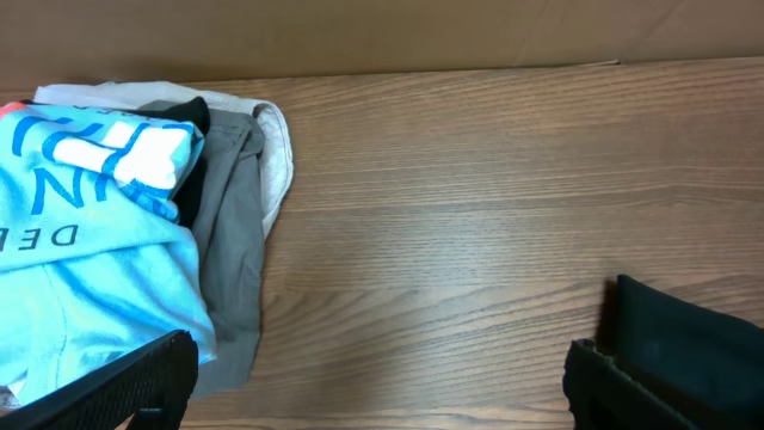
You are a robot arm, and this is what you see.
Per the wrist feed, pointing the jaws at the cloth at (121, 96) needs a move up.
For the fingertips to be even with the grey garment at (227, 228), the arm must advance 230 mm.
The forward distance from the fingertips along the gripper's pointing direction to the blue garment at (99, 257) is 131 mm.
Counting only the direction the gripper points, the black garment at (666, 342) is ahead of the jaw tips by 201 mm.
